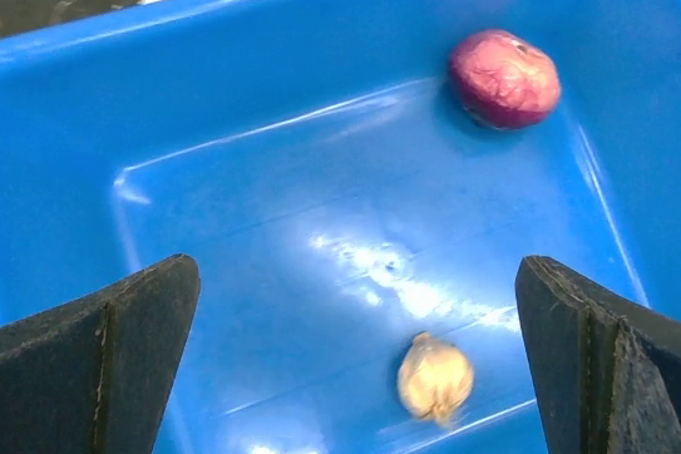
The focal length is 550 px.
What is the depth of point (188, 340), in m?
0.348
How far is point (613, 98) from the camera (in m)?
0.355
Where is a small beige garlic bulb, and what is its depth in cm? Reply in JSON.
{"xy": [434, 379], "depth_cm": 31.9}
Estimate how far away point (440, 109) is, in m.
0.387
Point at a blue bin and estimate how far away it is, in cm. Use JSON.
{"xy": [223, 124], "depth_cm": 35.8}
